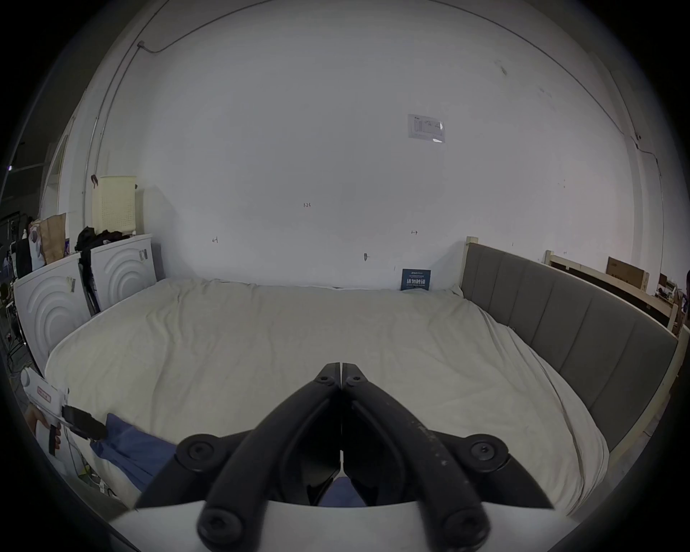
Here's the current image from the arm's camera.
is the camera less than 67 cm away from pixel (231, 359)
yes
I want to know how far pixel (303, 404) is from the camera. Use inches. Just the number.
2.7
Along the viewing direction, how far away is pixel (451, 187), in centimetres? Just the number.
101.2
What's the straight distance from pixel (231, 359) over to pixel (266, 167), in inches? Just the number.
40.8
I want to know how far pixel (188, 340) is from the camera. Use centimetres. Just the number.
53.4
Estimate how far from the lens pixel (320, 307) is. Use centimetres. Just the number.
87.6
